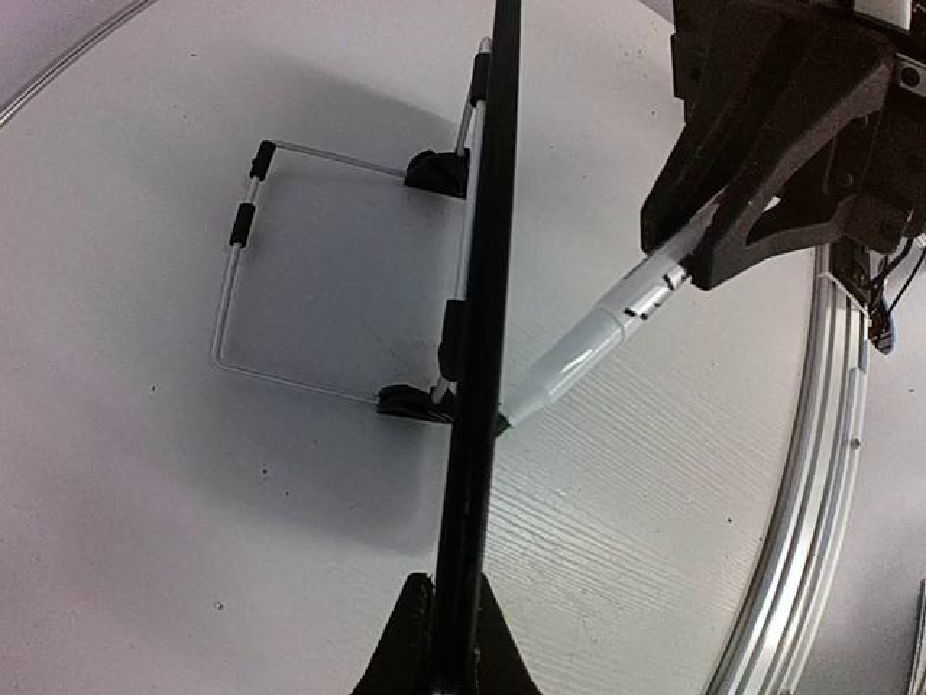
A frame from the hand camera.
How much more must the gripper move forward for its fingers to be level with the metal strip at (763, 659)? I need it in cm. 8.0
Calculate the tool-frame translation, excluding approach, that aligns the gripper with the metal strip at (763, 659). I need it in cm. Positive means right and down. +24.5, +25.9
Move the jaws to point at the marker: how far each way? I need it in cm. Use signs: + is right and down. +3.6, -5.1
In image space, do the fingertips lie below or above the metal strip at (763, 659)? above
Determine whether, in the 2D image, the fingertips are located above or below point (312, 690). above
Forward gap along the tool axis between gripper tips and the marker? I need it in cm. 2.9
